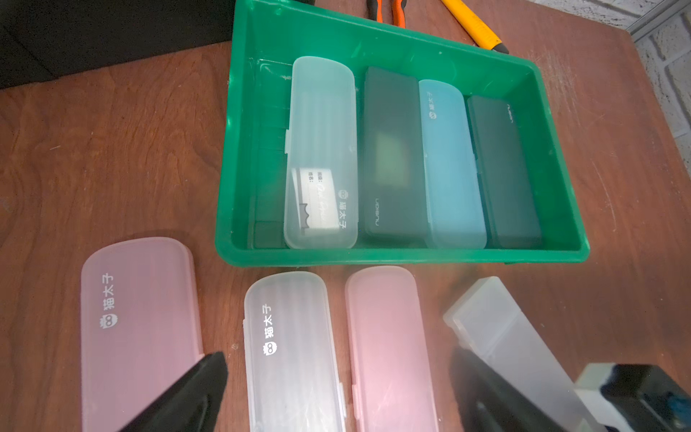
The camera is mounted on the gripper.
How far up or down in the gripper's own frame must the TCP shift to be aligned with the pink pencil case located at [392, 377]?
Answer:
Down 0.136 m.
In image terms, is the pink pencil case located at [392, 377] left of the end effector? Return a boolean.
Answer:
False
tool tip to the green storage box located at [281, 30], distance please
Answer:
0.300 m.
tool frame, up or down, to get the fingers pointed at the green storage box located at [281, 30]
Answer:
Up.
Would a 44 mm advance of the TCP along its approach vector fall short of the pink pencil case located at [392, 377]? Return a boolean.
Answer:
True
